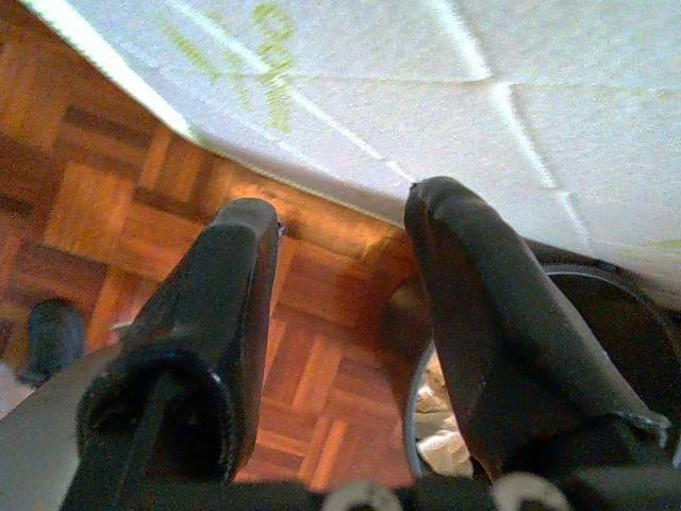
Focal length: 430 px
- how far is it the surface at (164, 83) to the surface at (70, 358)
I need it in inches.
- 18.8 in.
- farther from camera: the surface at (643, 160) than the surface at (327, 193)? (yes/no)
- No.
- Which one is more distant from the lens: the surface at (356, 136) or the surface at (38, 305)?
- The surface at (38, 305).
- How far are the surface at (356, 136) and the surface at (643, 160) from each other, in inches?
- 6.3 in.
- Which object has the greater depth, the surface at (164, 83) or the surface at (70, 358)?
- The surface at (70, 358).
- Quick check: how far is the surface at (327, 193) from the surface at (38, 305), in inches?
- 18.1 in.
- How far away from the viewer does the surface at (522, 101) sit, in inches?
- 6.4 in.
